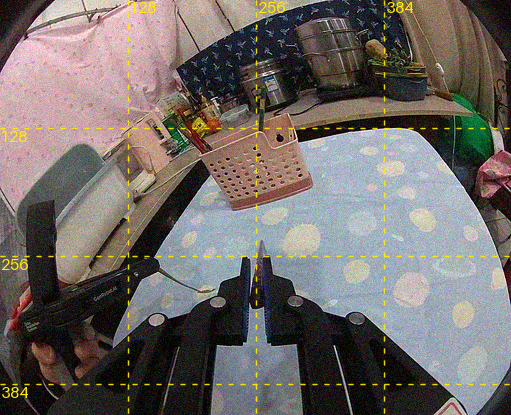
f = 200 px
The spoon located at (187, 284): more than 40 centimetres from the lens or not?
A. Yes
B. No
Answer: B
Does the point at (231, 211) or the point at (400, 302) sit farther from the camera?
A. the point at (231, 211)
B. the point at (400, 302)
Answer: A
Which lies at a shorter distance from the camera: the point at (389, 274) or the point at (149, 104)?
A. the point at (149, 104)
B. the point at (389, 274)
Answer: B
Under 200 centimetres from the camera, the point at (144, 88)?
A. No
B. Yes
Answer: B
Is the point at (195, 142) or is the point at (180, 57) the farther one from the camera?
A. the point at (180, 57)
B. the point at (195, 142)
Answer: A
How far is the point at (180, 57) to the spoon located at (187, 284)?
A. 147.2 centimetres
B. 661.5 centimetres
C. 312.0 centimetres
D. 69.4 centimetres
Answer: A
